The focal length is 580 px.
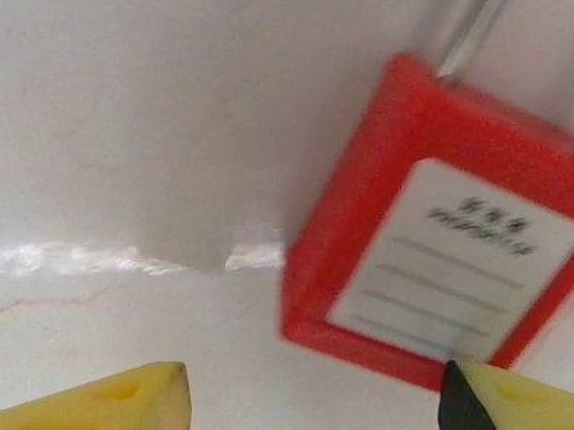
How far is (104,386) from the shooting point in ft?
0.273

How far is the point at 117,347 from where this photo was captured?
0.391 ft

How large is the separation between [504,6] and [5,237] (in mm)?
94

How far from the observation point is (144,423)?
75 mm

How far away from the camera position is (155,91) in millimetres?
92

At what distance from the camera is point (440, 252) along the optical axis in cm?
8.4

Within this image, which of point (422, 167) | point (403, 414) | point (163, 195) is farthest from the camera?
point (403, 414)

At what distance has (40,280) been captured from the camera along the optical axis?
0.111m

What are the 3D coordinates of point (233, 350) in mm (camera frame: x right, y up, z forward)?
(-11, -27, 119)

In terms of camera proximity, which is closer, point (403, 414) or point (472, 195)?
point (472, 195)

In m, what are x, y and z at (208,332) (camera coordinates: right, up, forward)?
(-0.015, -0.023, 0.117)

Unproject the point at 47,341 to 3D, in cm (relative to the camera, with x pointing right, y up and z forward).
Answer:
(-4.8, -2.5, 11.9)

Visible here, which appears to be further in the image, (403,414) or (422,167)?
(403,414)

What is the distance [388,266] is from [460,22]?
0.127ft

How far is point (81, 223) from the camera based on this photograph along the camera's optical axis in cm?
10.5

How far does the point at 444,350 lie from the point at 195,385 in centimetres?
5.5

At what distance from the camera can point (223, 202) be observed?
0.102m

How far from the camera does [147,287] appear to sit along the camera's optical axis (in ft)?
0.366

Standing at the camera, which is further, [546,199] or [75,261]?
[75,261]

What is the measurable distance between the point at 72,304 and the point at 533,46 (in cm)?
9.5

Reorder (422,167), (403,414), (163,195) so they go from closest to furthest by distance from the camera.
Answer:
(422,167) → (163,195) → (403,414)

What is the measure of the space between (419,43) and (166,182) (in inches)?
1.89

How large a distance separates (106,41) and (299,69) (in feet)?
0.099
